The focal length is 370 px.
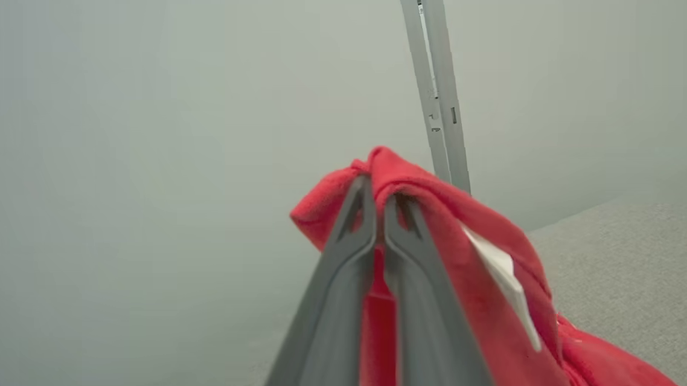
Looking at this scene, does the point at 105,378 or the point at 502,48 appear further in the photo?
the point at 105,378

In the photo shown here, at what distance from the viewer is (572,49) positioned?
697 mm

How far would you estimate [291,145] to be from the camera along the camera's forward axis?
2.242 ft

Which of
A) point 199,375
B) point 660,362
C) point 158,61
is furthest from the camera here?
point 158,61

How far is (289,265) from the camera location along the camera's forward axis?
0.783 metres

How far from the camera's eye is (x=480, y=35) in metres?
0.657

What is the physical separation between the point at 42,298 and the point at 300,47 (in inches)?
26.71

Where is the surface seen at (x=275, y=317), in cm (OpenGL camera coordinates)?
(-14.7, -26.9, -82.3)

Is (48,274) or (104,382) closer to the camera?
(48,274)

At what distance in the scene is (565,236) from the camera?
0.498m

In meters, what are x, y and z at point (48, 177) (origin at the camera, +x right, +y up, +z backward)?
(-0.500, 0.027, -0.634)

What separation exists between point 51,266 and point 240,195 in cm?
36.6

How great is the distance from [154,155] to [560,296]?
651mm

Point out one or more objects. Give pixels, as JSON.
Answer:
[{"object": "white label", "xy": [502, 273]}]

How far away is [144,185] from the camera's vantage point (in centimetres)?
66.7

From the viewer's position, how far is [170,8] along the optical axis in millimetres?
564

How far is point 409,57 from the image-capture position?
65.5cm

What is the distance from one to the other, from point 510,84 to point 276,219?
1.789 feet
